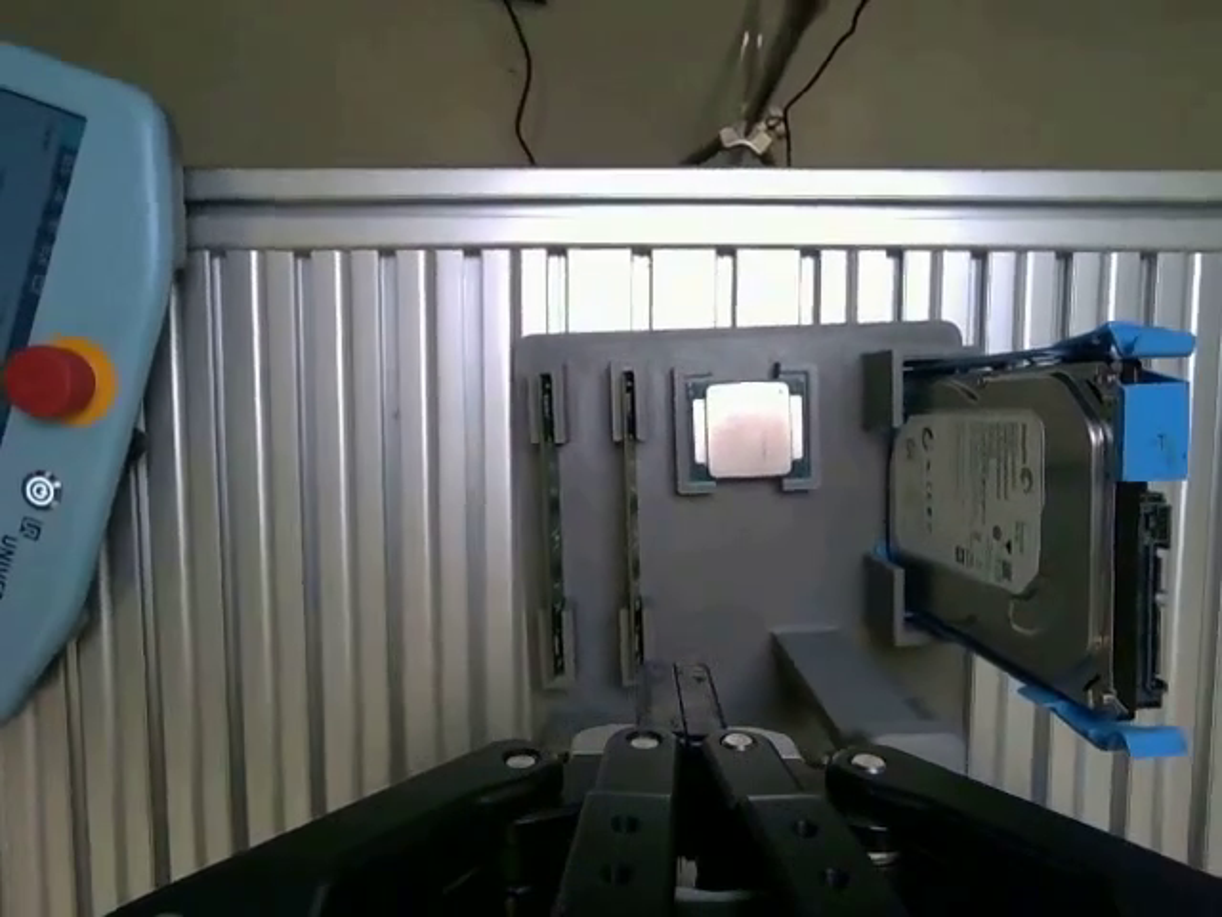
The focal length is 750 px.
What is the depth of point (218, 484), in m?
0.36
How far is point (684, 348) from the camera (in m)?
0.35
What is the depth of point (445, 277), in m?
0.36
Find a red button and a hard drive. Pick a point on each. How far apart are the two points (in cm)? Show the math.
Red button: at (48, 381), depth: about 29.5 cm
Hard drive: at (1028, 549), depth: about 23.8 cm
Gap across the image: about 36.1 cm
Depth gap = 29.5 - 23.8 = 5.7 cm
Total distance = sqrt(gap across the image^2 + depth gap^2) = sqrt(36.1^2 + 5.7^2) = 36.5 cm
